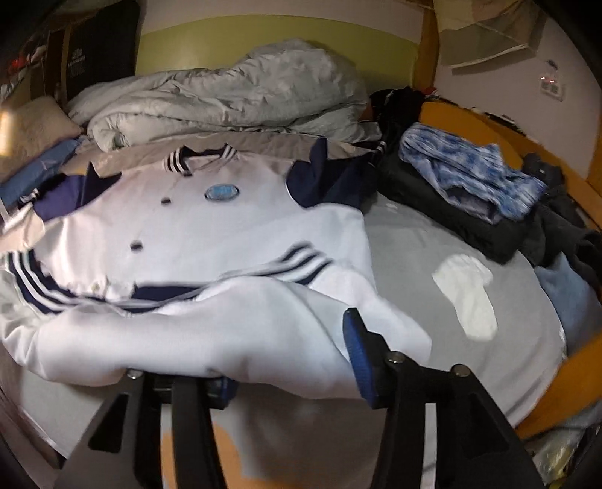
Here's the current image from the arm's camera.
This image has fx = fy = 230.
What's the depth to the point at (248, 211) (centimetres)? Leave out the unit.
32
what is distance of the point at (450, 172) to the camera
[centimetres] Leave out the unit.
27
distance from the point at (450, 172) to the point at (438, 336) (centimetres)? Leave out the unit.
23
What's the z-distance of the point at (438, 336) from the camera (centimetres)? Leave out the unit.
19
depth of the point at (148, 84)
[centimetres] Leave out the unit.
57
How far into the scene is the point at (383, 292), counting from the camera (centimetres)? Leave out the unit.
23
